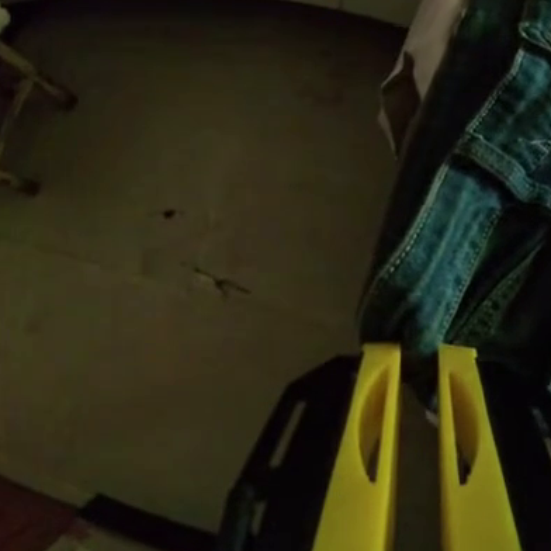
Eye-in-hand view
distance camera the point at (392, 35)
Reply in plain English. It's about 4.0 ft away.
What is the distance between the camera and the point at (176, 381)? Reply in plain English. It's roughly 4.1 ft from the lens.
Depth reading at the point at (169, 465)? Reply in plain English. Looks like 4.0 ft.
